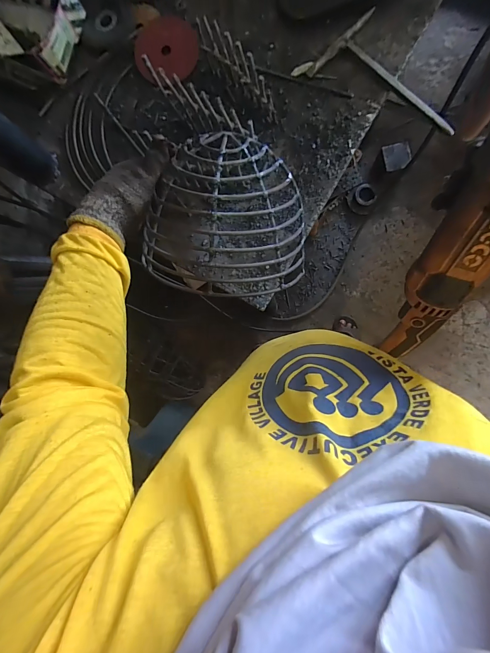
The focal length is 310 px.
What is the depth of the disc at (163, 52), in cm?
49.8
